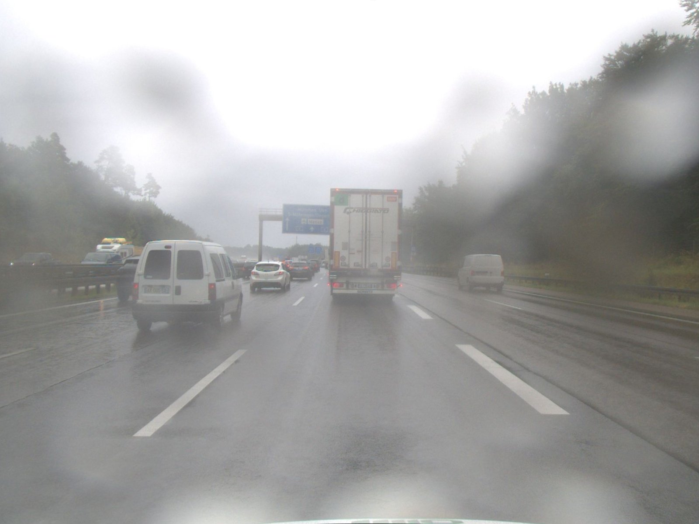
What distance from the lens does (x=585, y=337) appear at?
14.8 m

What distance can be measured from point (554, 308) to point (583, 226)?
4543cm

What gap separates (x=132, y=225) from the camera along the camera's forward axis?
1444 centimetres

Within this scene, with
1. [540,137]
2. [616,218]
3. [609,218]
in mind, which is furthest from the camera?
[540,137]

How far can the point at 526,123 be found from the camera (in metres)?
77.2

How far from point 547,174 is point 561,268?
15.5 meters

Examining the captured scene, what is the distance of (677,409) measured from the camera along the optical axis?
293 inches

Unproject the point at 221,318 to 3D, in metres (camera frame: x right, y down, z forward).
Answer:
(-2.65, 1.12, 14.75)

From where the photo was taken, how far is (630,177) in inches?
2534

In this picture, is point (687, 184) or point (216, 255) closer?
point (216, 255)

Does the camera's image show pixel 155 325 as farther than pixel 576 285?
No

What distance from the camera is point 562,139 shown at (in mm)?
66637

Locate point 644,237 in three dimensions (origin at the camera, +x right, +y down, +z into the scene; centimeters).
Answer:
(2409, -191, 5690)

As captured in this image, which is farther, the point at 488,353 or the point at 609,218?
the point at 609,218

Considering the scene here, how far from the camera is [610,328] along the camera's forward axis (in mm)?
16779

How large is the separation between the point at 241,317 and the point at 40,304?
12255 millimetres

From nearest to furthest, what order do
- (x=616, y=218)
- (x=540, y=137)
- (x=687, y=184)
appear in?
1. (x=687, y=184)
2. (x=616, y=218)
3. (x=540, y=137)

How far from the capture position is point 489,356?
11.5 meters

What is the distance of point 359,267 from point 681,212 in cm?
3699

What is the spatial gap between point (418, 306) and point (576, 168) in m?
36.3

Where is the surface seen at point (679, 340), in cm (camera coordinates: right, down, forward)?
(675, 153, 1425)

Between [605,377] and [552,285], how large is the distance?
4255 centimetres

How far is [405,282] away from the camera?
82.6 feet
